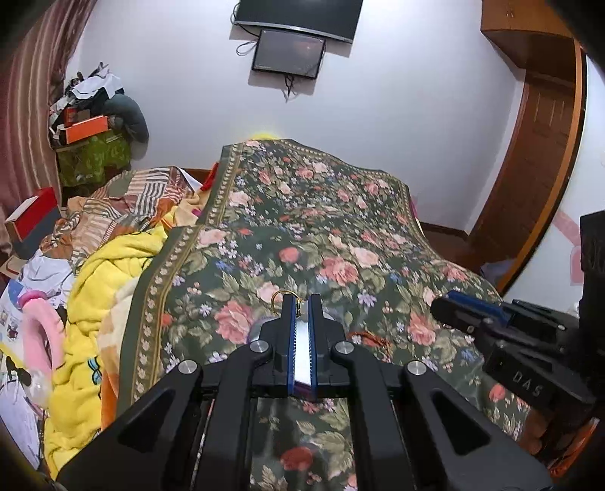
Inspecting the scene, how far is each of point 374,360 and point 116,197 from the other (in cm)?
103.6

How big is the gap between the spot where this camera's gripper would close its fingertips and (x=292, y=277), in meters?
0.191

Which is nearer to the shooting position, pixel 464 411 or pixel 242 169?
pixel 464 411

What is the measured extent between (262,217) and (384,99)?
133.0cm

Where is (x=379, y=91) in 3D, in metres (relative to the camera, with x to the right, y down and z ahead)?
(0.508, -1.013, 1.250)

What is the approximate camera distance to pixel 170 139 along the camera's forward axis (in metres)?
1.280

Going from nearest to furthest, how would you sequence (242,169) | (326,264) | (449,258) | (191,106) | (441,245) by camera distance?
1. (326,264)
2. (242,169)
3. (191,106)
4. (449,258)
5. (441,245)

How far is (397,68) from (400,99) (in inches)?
9.37

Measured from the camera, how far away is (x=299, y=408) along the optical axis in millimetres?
177

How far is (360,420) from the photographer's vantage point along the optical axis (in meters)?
0.046

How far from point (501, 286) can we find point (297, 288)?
4.639ft

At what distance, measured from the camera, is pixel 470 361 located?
225mm

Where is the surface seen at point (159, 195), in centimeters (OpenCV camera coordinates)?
(-58.0, -19.3, 79.2)

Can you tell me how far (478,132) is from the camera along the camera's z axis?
1419mm

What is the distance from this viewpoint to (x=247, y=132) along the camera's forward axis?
4.447ft

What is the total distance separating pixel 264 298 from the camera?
0.955 feet

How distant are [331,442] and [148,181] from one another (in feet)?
3.442

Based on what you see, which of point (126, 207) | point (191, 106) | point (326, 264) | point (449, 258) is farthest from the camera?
point (449, 258)

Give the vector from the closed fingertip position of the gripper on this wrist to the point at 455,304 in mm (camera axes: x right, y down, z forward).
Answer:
(104, 7, 1)

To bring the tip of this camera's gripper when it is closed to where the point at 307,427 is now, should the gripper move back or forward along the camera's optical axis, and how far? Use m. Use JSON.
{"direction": "forward", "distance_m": 0.030}

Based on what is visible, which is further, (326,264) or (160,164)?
(160,164)

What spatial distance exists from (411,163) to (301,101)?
0.950 metres

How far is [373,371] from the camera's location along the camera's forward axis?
6.3 centimetres

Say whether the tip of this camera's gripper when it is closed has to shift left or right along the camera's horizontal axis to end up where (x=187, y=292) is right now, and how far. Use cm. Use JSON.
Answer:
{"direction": "left", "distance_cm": 14.2}

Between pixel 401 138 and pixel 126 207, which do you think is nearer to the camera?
pixel 126 207

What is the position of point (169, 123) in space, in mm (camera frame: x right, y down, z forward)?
(-892, -798, 1209)

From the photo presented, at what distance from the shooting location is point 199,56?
980 mm
